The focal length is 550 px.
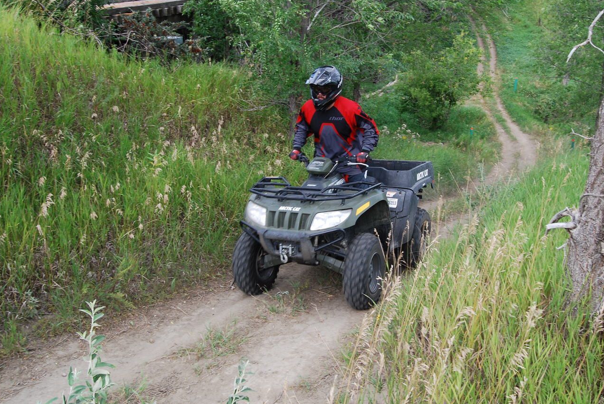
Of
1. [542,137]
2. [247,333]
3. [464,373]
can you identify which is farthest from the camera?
[542,137]

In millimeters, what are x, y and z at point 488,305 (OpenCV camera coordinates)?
(1220, 678, 3556)

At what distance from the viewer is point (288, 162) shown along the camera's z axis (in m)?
8.18

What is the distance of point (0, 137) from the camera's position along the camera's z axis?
228 inches

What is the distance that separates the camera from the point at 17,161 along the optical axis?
5.82 m

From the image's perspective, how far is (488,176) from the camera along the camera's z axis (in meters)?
12.0

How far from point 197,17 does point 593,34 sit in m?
8.54

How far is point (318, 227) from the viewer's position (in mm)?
4874

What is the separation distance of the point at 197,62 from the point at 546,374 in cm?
899

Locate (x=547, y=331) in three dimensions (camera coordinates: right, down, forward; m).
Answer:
(1.51, 0.80, 3.35)

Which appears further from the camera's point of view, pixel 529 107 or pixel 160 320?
pixel 529 107

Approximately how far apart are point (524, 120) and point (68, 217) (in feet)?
67.8

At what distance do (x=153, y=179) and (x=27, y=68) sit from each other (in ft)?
7.16

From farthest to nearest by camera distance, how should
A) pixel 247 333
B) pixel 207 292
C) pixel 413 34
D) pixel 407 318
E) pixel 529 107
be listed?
pixel 529 107, pixel 413 34, pixel 207 292, pixel 247 333, pixel 407 318

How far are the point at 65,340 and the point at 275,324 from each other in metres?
1.75

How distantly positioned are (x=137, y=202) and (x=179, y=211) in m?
0.49

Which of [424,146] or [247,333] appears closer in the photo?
[247,333]

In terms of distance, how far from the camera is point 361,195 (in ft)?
16.8

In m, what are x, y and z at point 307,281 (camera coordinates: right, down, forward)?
(0.06, 0.84, 5.82)

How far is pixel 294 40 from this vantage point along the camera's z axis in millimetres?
8173

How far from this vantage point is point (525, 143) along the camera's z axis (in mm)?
18410

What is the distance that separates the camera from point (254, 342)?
4577mm

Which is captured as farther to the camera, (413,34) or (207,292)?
(413,34)
